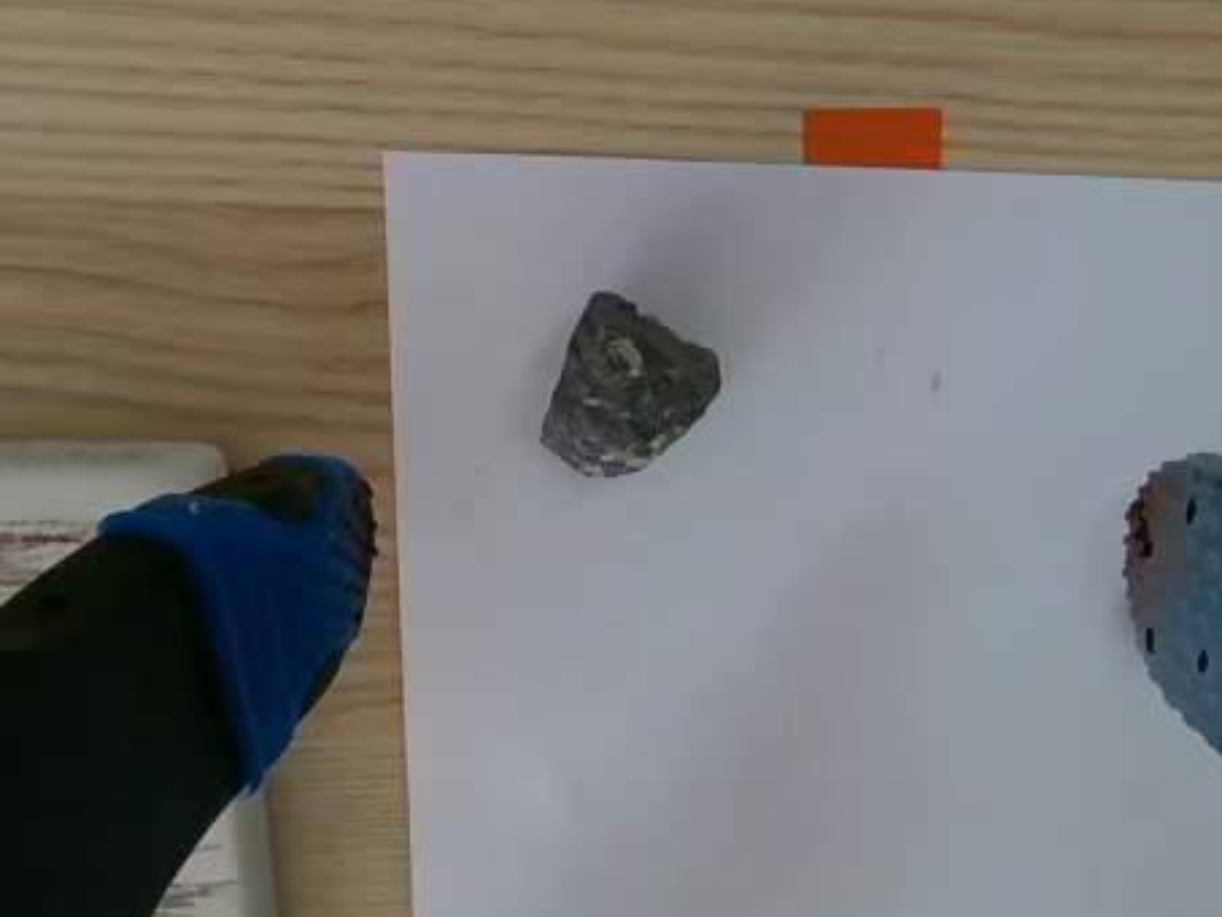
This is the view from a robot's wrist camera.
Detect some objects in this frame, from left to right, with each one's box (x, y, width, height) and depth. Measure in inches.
dark gray rock: [542, 291, 178, 186]; 5.4 in
orange tape piece: [804, 108, 137, 62]; 5.9 in

